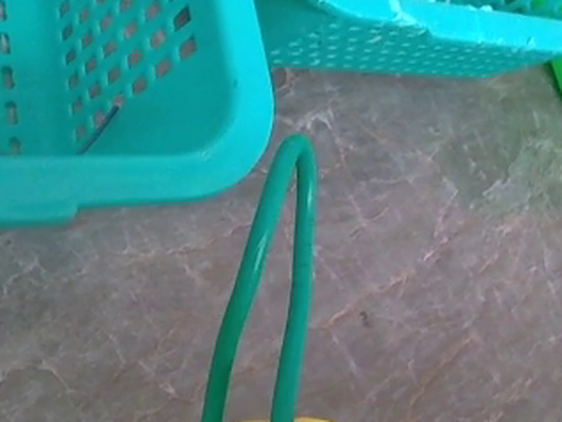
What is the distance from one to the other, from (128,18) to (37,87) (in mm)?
58

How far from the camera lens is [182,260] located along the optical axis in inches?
11.35

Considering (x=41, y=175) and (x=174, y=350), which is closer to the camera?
(x=41, y=175)

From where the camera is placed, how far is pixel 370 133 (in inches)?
14.45

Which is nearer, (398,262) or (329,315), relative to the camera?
(329,315)

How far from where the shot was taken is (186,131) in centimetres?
20.9

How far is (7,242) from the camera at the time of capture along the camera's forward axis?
9.97 inches

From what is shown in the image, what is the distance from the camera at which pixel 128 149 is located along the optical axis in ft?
0.77

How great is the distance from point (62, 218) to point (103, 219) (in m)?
0.12

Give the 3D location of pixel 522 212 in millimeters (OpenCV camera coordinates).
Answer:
(143, 1, 413)

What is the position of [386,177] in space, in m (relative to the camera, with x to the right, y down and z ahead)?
(0.055, -0.018, 0.363)

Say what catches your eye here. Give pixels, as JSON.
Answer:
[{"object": "green cable", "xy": [297, 286]}]

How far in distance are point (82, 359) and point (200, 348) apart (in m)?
0.05

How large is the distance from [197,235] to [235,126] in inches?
4.37

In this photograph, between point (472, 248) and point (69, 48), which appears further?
point (472, 248)

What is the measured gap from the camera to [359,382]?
316mm

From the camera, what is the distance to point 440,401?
0.34 meters

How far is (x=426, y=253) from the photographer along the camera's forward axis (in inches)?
14.25
